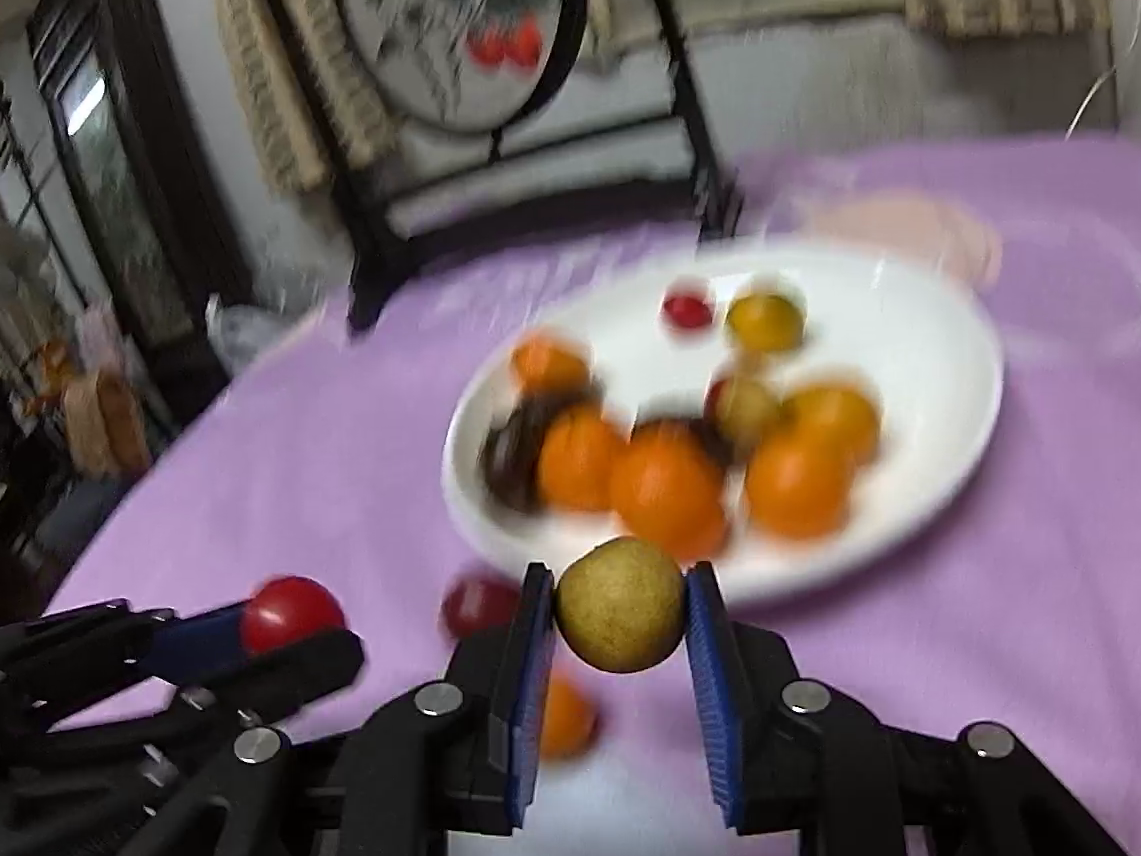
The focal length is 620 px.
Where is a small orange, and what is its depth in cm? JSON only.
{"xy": [579, 456], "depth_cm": 23.9}
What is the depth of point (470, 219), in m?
0.527
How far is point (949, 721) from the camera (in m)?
0.148
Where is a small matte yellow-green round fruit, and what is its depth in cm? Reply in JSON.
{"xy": [618, 601], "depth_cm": 10.8}
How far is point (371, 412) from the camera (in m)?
0.396
